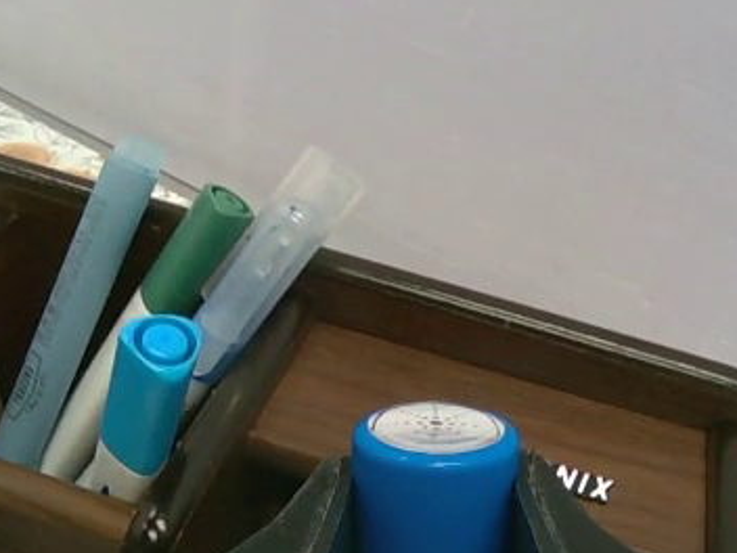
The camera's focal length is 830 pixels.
How much is the width of the blue cap at [158, 344]? Give it in centimeters. Digits only. -> 1.2
How far away does the blue cap at [158, 344] sit from the point where this was shot? Give it in centimeters. Digits only. -> 12.7
